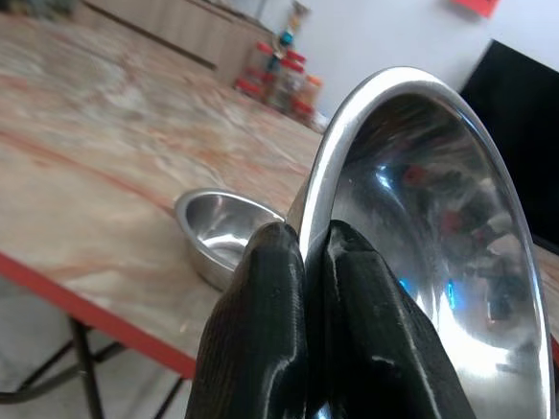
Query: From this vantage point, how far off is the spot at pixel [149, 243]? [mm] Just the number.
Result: 308
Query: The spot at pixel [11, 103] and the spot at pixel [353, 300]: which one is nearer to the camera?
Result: spot at pixel [353, 300]
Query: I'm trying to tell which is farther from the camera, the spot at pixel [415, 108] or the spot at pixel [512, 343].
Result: spot at pixel [512, 343]
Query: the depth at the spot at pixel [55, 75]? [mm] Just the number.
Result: 529
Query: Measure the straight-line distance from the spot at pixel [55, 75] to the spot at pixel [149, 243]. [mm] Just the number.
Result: 369
